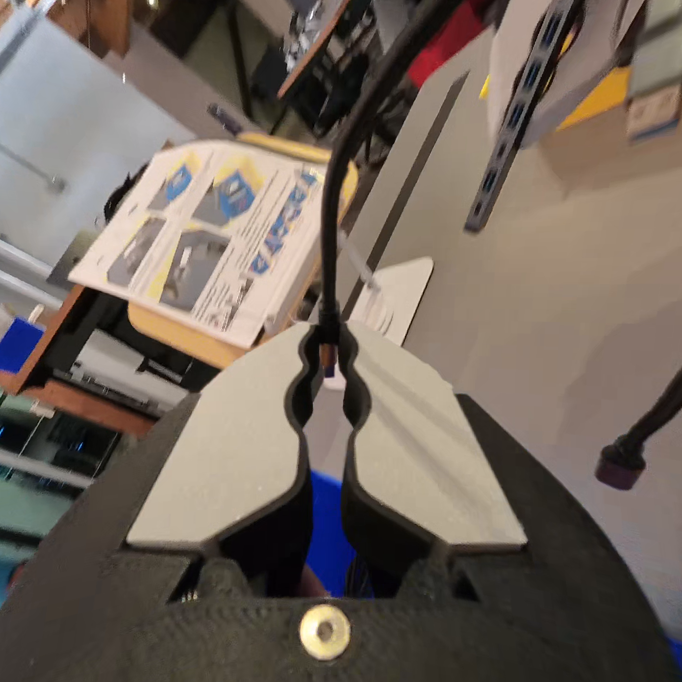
**Question:** How far is the point at (532, 34) from where the picture was taken?
**Answer:** 0.228 m

**Question:** How far is the point at (336, 87) from where the picture was taken?
**Answer:** 2.575 m

**Question:** How far is the point at (392, 220) from where the picture was taken?
**Answer:** 0.779 m

**Question:** How far is the point at (411, 299) from where the picture was taken?
**Answer:** 0.589 m

**Question:** How far is the point at (463, 620) from where the picture was taken?
**Answer:** 0.049 m

**Question:** How far is the point at (650, 325) from where the picture was taken?
**Answer:** 0.321 m

**Question:** How far is the point at (442, 666) from me, looking through this camera?
**Answer:** 0.045 m

**Question:** How far apart, point to point, are the point at (532, 34) and the point at (442, 666)?
**Answer:** 0.290 m

